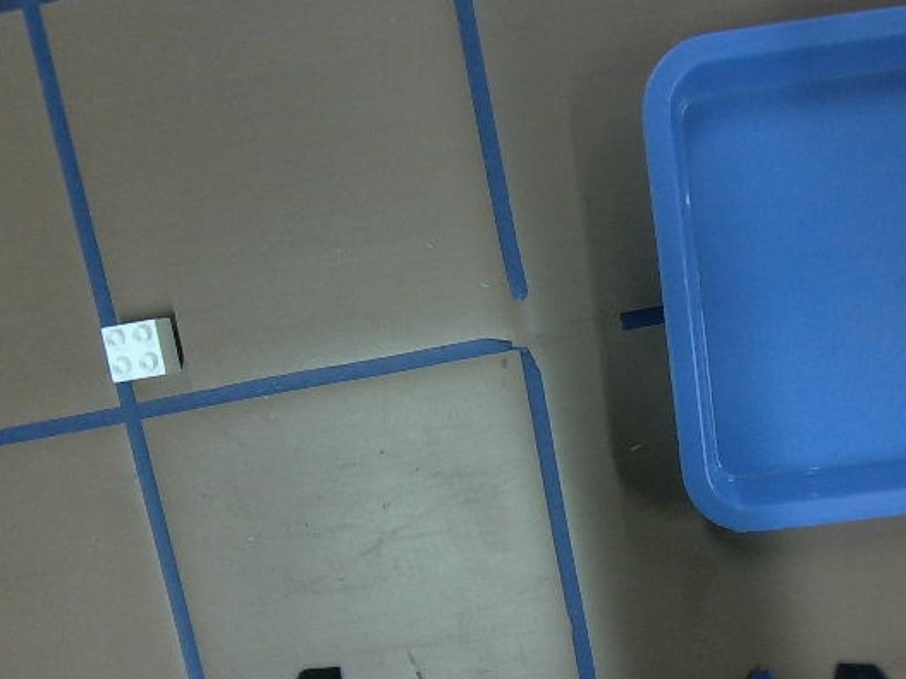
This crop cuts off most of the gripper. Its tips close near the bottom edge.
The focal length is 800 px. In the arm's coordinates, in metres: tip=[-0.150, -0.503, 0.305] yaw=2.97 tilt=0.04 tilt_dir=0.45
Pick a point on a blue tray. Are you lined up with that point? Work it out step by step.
Blue tray: at (863, 171)
Going straight down, the gripper lands at: (571, 415)
Error right in the picture ≈ 0.164 m
Error up in the picture ≈ 0.139 m
Picture right, in the arm's axes = (cos(yaw), sin(yaw)) = (cos(2.97), sin(2.97)) = (-0.985, 0.171)
Picture up, in the arm's axes = (-sin(yaw), cos(yaw)) = (-0.171, -0.985)
Move = error right × picture right + error up × picture up = 0.164 × (-0.985, 0.171) + 0.139 × (-0.171, -0.985) = (-0.185, -0.109) m
New position = tip + move = (-0.150, -0.503) + (-0.185, -0.109) = (-0.335, -0.612) m
Distance to move = √((-0.185)² + (-0.109)²) = 0.215 m
Lined up (within 0.02 m)? 0.215 ≥ 0.02, so no
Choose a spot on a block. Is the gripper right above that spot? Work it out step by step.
Block: at (141, 349)
Going straight down, the gripper lands at: (571, 415)
Error right in the picture ≈ -0.255 m
Error up in the picture ≈ 0.041 m
Picture right, in the arm's axes = (cos(yaw), sin(yaw)) = (cos(2.97), sin(2.97)) = (-0.985, 0.171)
Picture up, in the arm's axes = (-sin(yaw), cos(yaw)) = (-0.171, -0.985)
Move = error right × picture right + error up × picture up = -0.255 × (-0.985, 0.171) + 0.041 × (-0.171, -0.985) = (0.244, -0.084) m
New position = tip + move = (-0.150, -0.503) + (0.244, -0.084) = (0.094, -0.587) m
Distance to move = √(0.244² + (-0.084)²) = 0.258 m
Lined up (within 0.02 m)? 0.258 ≥ 0.02, so no
